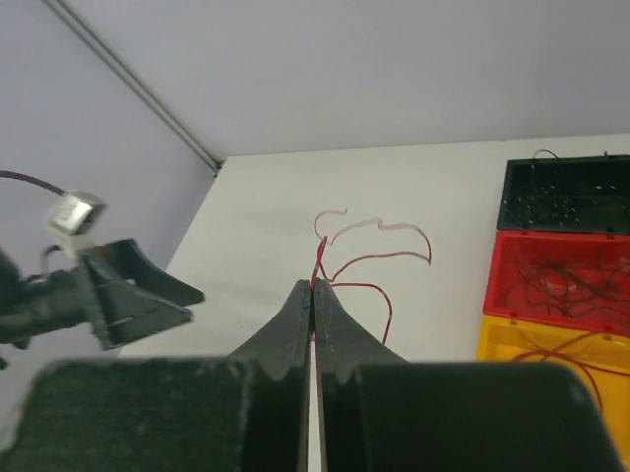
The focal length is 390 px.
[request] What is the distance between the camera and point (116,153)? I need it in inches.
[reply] 34.5
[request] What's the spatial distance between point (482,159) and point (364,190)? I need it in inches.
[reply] 8.7
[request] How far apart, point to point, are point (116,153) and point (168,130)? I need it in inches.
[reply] 6.1
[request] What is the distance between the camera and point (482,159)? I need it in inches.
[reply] 26.5
